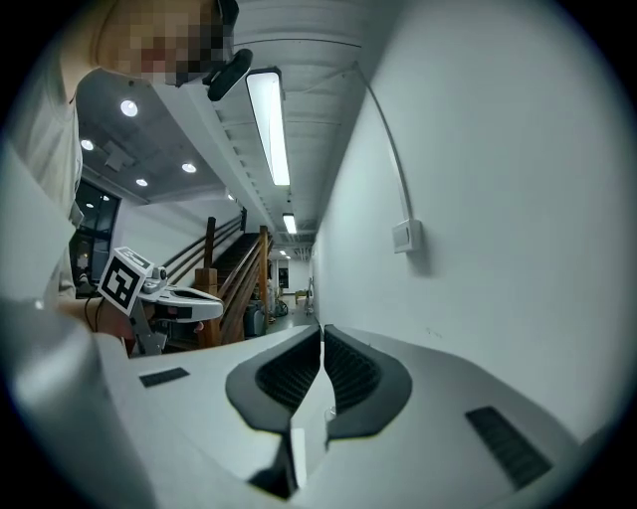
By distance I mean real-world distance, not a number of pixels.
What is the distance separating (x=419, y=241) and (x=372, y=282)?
374mm

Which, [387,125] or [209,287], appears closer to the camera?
[387,125]

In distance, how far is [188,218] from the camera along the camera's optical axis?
2.635m

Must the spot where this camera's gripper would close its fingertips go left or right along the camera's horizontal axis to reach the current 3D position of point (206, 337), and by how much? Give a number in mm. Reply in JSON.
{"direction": "left", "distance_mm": 1052}

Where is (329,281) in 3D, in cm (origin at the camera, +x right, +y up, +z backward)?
(12.7, -36.2, -194.7)

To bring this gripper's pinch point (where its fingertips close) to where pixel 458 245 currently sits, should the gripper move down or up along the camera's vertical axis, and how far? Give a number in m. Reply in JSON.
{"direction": "up", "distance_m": 0.073}

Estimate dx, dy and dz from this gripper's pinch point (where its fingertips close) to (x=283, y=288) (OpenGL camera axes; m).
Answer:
(-1.129, -1.007, -4.363)

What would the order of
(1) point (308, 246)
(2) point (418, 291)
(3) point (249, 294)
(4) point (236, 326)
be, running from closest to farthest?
(2) point (418, 291) → (4) point (236, 326) → (3) point (249, 294) → (1) point (308, 246)

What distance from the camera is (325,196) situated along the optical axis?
210.5cm

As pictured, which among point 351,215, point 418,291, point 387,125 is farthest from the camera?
point 351,215

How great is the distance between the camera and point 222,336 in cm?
146.0

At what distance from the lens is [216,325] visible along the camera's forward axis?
1207 millimetres

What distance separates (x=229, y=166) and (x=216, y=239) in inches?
116.38

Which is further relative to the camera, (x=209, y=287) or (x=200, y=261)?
(x=200, y=261)

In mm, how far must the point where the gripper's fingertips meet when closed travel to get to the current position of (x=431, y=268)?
382

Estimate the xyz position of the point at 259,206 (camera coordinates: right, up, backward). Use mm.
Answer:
(-1108, 875, -2556)

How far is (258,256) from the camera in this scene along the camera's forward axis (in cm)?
313.5

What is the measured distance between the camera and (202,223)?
3119 millimetres

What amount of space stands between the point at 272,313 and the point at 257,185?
3202 millimetres

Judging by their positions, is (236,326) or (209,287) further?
(236,326)

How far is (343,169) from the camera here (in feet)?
3.759

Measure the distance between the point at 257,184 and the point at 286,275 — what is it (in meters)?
2.996

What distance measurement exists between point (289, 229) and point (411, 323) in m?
3.251

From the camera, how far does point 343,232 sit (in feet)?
4.024

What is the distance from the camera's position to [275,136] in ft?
3.074

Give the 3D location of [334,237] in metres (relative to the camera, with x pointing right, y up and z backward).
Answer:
(0.156, 0.183, -1.582)

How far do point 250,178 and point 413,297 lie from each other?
2377 mm
